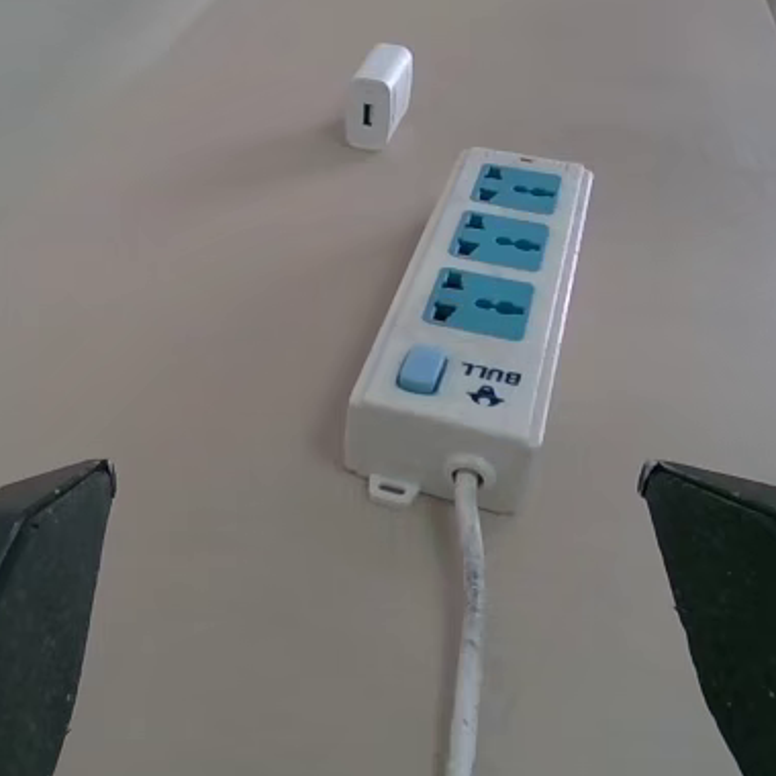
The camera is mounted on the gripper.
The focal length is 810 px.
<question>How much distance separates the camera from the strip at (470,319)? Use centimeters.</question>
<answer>26.4</answer>
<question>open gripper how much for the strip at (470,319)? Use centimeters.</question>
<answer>5.7</answer>
